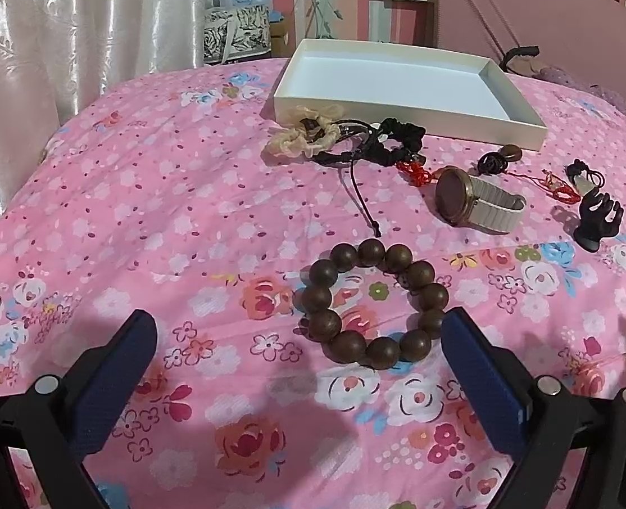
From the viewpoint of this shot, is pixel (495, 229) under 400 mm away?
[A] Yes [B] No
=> [A]
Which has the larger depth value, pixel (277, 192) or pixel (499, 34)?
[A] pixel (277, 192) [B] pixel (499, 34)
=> [B]
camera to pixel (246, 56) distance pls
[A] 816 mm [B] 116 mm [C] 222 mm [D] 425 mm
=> [A]
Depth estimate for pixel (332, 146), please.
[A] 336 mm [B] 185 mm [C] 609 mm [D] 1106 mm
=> [A]
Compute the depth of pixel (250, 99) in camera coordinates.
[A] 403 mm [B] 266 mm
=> [A]
